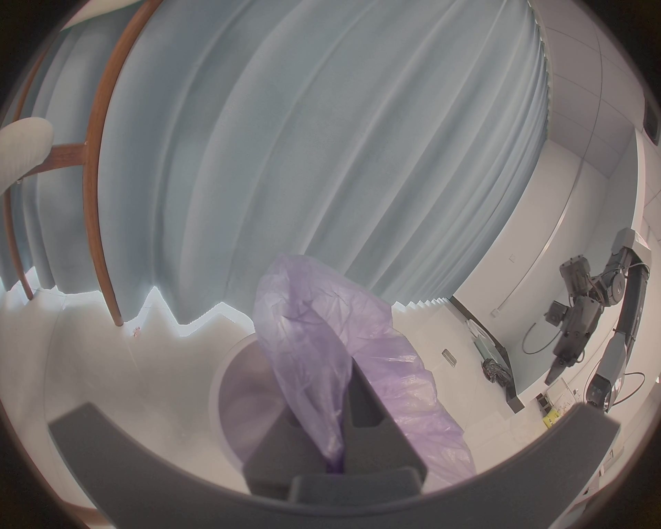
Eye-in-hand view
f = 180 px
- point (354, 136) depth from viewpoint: 11.7 in
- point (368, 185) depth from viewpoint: 15.8 in
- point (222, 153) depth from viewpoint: 8.6 in
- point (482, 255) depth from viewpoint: 61.2 in
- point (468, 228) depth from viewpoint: 35.5 in
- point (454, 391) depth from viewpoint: 25.4 in
